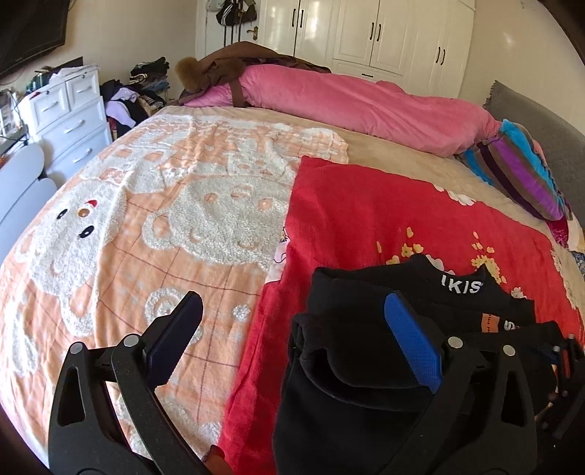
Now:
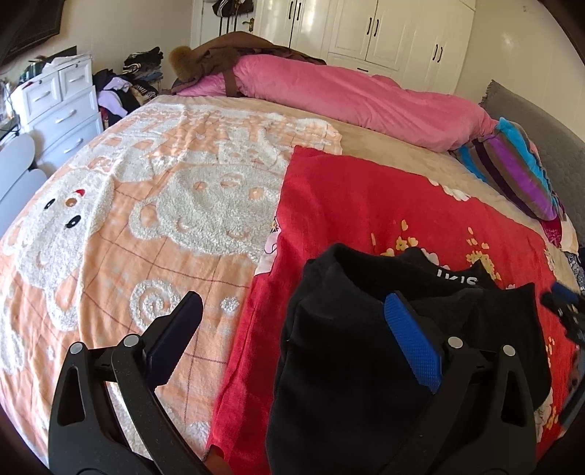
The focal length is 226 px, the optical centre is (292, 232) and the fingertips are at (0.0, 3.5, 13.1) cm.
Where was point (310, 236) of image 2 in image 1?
[318, 246]
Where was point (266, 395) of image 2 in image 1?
[275, 397]
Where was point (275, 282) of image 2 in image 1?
[284, 290]
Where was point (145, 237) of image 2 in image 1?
[158, 247]
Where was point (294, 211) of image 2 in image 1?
[302, 221]
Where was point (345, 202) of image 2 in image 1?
[351, 211]
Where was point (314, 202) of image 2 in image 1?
[321, 212]
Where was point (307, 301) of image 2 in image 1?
[315, 308]
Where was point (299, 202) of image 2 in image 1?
[307, 212]
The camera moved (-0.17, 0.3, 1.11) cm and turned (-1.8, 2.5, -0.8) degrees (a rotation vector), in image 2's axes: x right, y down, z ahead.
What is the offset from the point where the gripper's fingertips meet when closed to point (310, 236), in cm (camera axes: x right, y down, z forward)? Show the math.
Match in image 1: (318, 246)
Lens distortion: small
Without the rotation = (318, 246) rotated by (1.8, -2.5, 0.8) degrees = (308, 239)
Disparity in y = 239 − 236 = 3 px, too small to triangulate
Depth ≈ 24.2 cm
Right of the camera = (x − centre x) × depth / focal length = (310 − 292) × 24.2 / 226 = 1.9 cm
Down from the camera = (y − centre y) × depth / focal length = (236 − 232) × 24.2 / 226 = 0.4 cm
Offset = (right, down, depth) − fingertips = (1.9, 0.4, 24.2) − (0.0, 3.5, 13.1) = (1.9, -3.1, 11.1) cm
Between the fingers? no
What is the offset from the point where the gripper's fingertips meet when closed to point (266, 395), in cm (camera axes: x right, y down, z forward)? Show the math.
Match in image 1: (275, 397)
Lens distortion: too large to triangulate
Depth ≈ 14.1 cm
Right of the camera ≈ -2.0 cm
Down from the camera ≈ 12.7 cm
Offset = (right, down, depth) − fingertips = (-2.0, 12.7, 14.1) − (0.0, 3.5, 13.1) = (-2.0, 9.2, 1.0) cm
Between the fingers? no
